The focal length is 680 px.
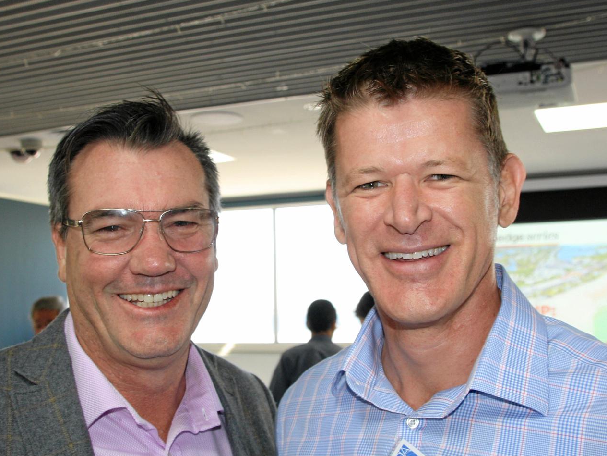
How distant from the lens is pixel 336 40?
3.96 meters

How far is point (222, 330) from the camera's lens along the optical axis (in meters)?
10.9

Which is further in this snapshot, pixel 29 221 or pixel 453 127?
pixel 29 221

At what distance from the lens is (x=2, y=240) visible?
905 cm

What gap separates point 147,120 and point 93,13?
89.4 inches

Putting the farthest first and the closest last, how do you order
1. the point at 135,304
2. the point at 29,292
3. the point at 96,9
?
the point at 29,292, the point at 96,9, the point at 135,304

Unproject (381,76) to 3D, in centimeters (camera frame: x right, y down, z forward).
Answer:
(14, -28, 126)

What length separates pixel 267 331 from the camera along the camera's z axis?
10645 millimetres

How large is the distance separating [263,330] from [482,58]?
23.1 feet

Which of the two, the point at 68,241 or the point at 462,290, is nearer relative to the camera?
the point at 462,290

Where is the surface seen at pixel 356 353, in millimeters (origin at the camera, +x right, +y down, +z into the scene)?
(112, 265, 1448)

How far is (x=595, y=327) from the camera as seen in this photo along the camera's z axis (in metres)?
8.42

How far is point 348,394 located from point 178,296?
0.43 metres

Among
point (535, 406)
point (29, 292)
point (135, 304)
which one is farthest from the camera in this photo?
point (29, 292)

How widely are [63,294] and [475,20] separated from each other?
886cm

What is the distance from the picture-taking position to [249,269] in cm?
1081

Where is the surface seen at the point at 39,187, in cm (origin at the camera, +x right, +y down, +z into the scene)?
(-337, -52, 858)

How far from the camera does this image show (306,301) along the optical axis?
10479 mm

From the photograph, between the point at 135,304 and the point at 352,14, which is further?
the point at 352,14

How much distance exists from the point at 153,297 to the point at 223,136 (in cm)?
497

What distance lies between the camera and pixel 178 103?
5.05m

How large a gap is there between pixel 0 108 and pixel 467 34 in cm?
338

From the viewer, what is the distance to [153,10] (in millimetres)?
3473
